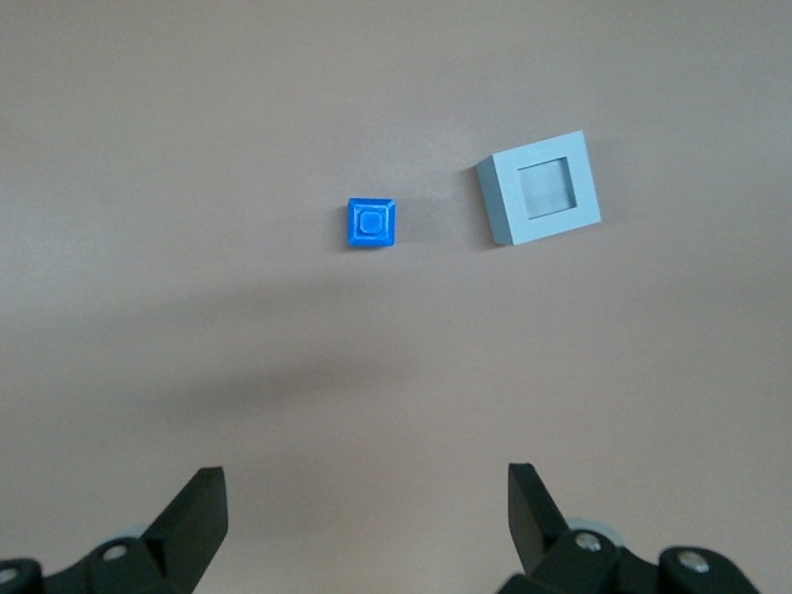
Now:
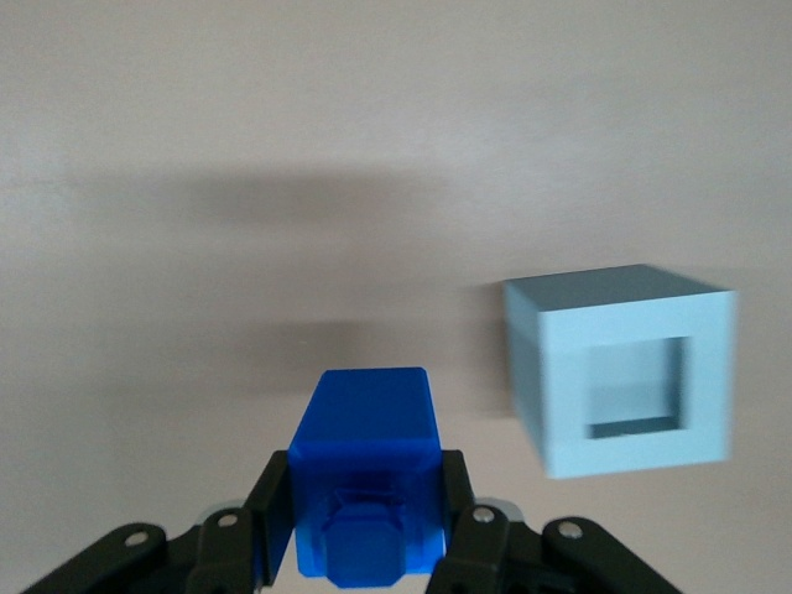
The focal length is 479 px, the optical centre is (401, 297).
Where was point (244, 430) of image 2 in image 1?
[338, 278]
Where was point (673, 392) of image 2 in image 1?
[569, 193]
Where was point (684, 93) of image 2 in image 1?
[554, 48]
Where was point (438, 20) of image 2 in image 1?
[416, 30]
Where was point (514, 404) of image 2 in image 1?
[493, 237]
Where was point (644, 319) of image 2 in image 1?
[542, 151]
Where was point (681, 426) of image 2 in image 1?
[574, 206]
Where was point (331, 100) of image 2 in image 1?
[365, 79]
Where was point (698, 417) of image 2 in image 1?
[582, 199]
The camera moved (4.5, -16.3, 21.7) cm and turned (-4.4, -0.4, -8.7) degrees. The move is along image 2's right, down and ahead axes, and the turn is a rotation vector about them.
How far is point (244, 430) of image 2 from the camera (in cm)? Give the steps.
Same point in image 1: (338, 278)
Lens distortion: small
With the camera's turn undone = (338, 278) rotated by (4.4, 0.4, 8.7) degrees = (347, 232)
Shift in y = 232 - 430 = -198 px
Pixels from centre = 232 - 297 = -65 px
Depth = (focal length × move down - pixels from centre × move ahead) / shift = (479 × (-16.3) - (-65) × 21.7) / (-198) = (-7807.7 - (-1410.5)) / (-198) = -6397.2 / (-198) = 32.3 cm
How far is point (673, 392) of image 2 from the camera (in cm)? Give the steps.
Same point in image 1: (569, 193)
Lens distortion: small
With the camera's turn undone = (569, 193) rotated by (4.4, 0.4, 8.7) degrees = (593, 181)
Shift in y = 181 - 392 = -211 px
Pixels from centre = 181 - 297 = -116 px
Depth = (focal length × move down - pixels from centre × move ahead) / shift = (479 × (-16.3) - (-116) × 21.7) / (-211) = (-7807.7 - (-2517.2)) / (-211) = -5290.5 / (-211) = 25.1 cm
